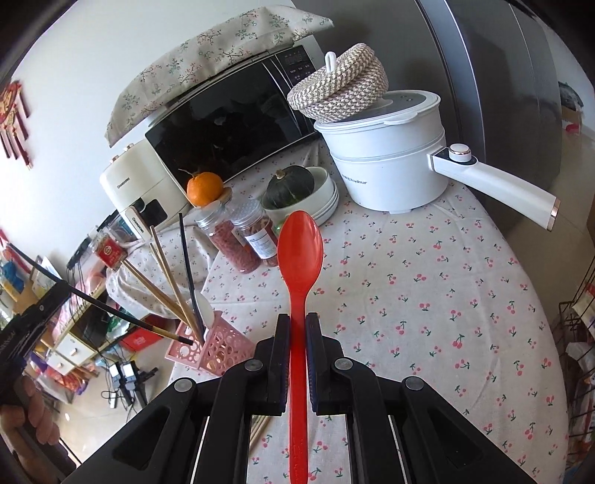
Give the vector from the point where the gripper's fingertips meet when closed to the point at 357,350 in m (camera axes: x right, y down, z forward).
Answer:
(0.070, 0.071, 0.129)

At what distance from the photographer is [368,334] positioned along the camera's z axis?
10.51 inches

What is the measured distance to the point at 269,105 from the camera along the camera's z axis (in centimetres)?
46.1

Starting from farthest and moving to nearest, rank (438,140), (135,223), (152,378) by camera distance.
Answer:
(152,378) → (135,223) → (438,140)

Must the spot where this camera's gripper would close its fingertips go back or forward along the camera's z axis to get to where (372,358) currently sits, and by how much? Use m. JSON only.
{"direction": "forward", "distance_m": 0.113}

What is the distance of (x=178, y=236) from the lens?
1.970 feet

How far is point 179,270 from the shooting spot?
2.135 ft

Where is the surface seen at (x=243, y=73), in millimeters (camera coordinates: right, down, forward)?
(-131, -437, 387)

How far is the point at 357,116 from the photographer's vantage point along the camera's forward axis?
29.3 centimetres

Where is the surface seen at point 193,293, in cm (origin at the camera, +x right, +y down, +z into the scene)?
(-11.9, 3.5, 23.8)

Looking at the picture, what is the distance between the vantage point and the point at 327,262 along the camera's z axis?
0.380 metres

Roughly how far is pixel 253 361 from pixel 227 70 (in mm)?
585

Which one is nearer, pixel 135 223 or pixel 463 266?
pixel 463 266

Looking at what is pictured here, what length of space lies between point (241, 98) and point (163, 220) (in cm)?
42.0

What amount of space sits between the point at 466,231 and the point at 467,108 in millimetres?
264

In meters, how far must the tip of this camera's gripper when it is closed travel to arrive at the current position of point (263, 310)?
0.250

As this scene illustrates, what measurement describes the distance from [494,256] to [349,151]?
0.272 metres

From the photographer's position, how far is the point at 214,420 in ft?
0.162

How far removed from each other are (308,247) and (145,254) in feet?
2.272

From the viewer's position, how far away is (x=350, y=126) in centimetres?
27.7

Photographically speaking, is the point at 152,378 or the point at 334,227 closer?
the point at 334,227

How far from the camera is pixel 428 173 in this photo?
302 millimetres

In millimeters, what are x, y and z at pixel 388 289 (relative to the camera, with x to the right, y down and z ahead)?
(122, 37, 296)

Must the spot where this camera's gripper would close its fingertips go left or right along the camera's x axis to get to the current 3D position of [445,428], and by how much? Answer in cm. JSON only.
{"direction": "right", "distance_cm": 4.3}

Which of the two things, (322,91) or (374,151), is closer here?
(322,91)

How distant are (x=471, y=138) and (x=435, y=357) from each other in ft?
1.427

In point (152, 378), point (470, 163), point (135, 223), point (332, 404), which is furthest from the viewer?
point (152, 378)
